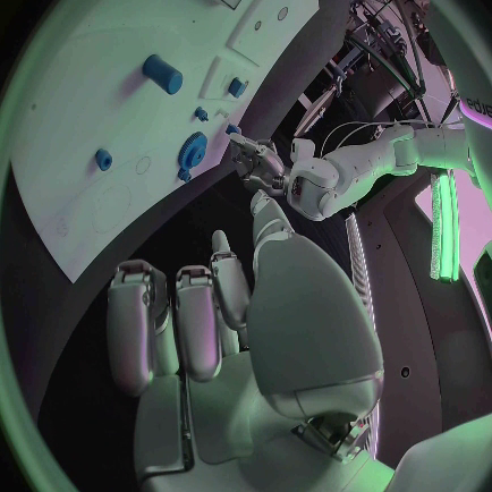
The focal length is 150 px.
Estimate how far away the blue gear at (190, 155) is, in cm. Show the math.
Real size ≈ 7.5 cm
Edge pixels: (180, 177), (202, 133)
Size in the image = sqrt((202 - 180)^2 + (177 - 133)^2) = 49 px
Distance = focal length * real size / size in the image = 150 * 7.5 / 49 = 23.0 cm
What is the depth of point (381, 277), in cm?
144.2
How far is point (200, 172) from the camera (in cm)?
32.3
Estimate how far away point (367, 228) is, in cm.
201.3
